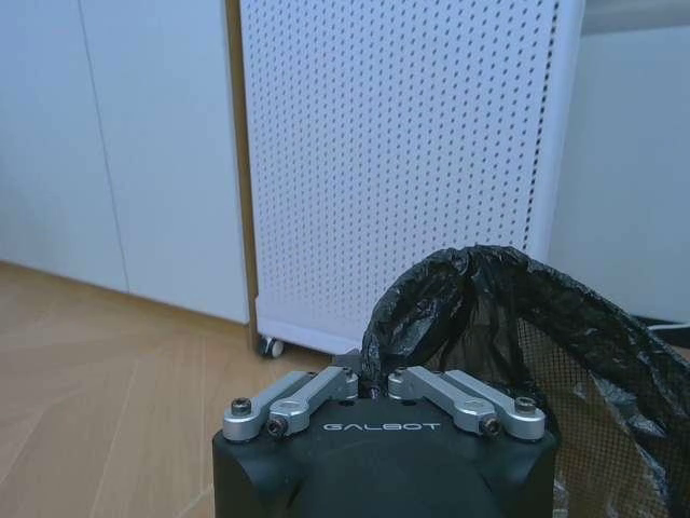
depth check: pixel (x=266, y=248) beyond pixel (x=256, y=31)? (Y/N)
Y
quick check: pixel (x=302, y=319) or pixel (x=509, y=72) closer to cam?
That's pixel (x=509, y=72).
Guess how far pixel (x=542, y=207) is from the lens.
Approximately 62 centimetres.
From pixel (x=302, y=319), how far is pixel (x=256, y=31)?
Just about 54 centimetres.
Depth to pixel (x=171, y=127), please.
87 centimetres.
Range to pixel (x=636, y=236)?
Roughly 94 centimetres from the viewpoint.
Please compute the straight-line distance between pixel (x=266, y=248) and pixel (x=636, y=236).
Just about 81 centimetres.
